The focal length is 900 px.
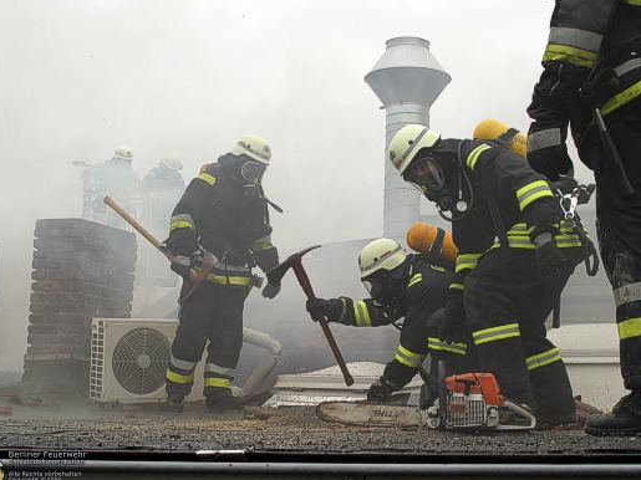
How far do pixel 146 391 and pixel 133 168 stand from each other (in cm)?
693

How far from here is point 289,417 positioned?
4401mm

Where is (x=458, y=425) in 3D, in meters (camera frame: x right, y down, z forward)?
(0.46, 0.62, 2.98)

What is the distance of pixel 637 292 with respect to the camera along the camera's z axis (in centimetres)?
237

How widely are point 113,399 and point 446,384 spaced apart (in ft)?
11.2

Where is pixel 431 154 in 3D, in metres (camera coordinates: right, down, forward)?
(0.53, -0.41, 4.27)

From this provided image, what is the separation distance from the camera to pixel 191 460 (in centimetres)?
164

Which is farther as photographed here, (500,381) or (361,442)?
(500,381)

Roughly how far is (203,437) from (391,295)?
2963mm

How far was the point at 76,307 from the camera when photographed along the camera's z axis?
7.45 m

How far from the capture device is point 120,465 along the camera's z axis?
1635 mm

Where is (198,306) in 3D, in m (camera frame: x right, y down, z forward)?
(-0.83, 0.45, 6.10)

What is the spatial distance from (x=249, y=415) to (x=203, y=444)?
2569 mm

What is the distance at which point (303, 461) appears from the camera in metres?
1.63

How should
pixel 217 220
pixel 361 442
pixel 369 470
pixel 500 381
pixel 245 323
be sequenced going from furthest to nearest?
1. pixel 245 323
2. pixel 217 220
3. pixel 500 381
4. pixel 361 442
5. pixel 369 470

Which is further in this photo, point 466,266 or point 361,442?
point 466,266

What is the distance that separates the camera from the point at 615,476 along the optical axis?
1517mm

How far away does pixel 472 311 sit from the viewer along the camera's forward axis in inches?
149

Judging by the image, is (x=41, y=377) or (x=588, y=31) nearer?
(x=588, y=31)

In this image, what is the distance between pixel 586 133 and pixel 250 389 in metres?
4.54

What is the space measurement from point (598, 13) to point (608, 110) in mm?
280

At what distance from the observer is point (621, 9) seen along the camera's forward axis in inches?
101

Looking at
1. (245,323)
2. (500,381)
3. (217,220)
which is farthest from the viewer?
(245,323)
